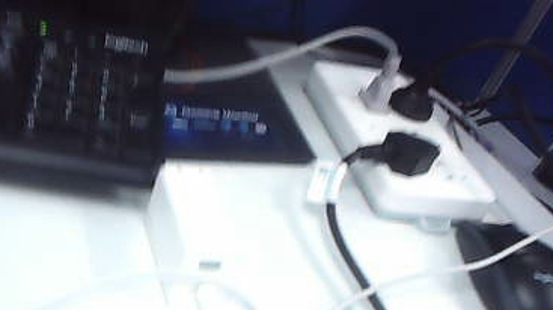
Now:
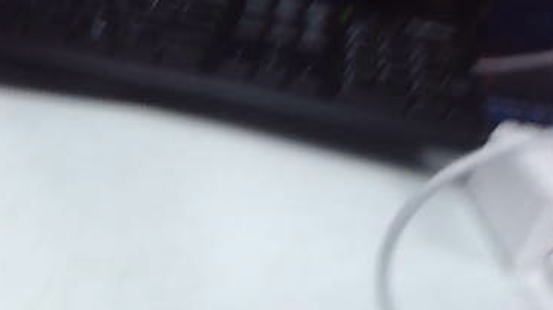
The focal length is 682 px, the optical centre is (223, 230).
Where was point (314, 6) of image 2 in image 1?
[9, 20]
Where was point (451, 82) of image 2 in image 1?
[132, 113]
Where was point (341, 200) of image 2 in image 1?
[20, 247]
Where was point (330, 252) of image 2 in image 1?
out of view
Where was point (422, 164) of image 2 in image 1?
[110, 192]
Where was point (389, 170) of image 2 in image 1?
[76, 203]
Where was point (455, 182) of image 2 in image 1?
[138, 209]
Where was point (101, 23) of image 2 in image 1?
out of view
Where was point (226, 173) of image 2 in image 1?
out of view
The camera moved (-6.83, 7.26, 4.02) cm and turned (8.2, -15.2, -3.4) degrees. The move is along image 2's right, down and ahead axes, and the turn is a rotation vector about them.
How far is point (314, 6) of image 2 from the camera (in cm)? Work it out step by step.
Match in image 1: (9, 20)
Lens distortion: small
Corrected for the turn = (9, 20) rotated by (-8.2, 15.2, 3.4) degrees = (209, 124)
Parallax in y = 124 - 6 = 118 px
Pixels from centre = 124 - 230 = -106 px
Depth = (focal length · move down - pixels from centre · move ahead) / parallax = (682 · 7.26 - (-106) · 4.02) / 118 = (4951.32 - (-426.12)) / 118 = 5377.44 / 118 = 45.6 cm
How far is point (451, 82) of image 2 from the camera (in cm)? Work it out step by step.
Match in image 1: (132, 113)
Lens distortion: small
Corrected for the turn = (132, 113) rotated by (-8.2, 15.2, 3.4) degrees = (318, 212)
Parallax in x = 318 - 451 = -133 px
Pixels from centre = 318 - 223 = 95 px
Depth = (focal length · move right - pixels from centre · move ahead) / parallax = (682 · (-6.83) - 95 · 4.02) / (-133) = (-4658.06 - 381.9) / (-133) = -5039.96 / (-133) = 37.9 cm
